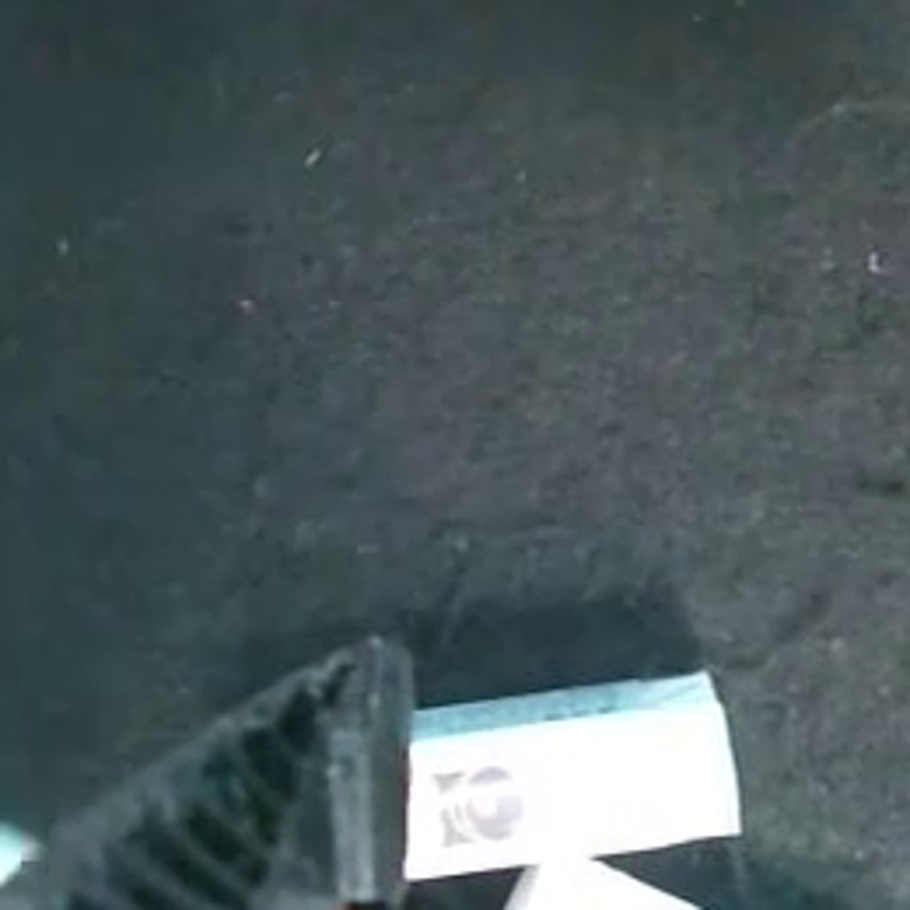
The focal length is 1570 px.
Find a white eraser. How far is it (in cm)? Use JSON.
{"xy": [596, 768], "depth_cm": 18.8}
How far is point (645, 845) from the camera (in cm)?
18.8
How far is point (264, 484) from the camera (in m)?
0.20
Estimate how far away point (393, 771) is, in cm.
13.3
